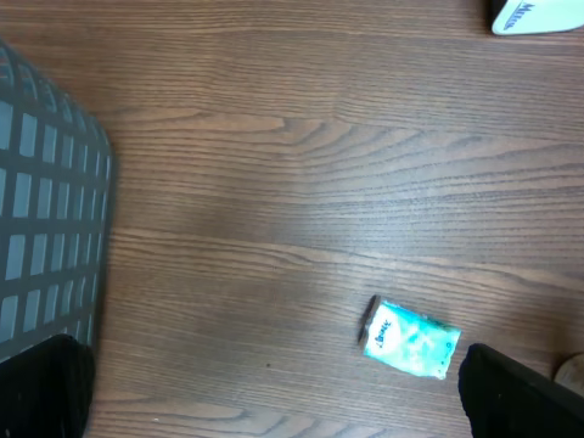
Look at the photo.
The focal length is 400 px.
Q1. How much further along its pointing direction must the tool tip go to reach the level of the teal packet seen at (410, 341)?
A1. 19.1 centimeters

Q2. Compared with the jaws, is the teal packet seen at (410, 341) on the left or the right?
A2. right

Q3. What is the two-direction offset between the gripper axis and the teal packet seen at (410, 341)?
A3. 11.9 centimeters right; 17.3 centimeters down

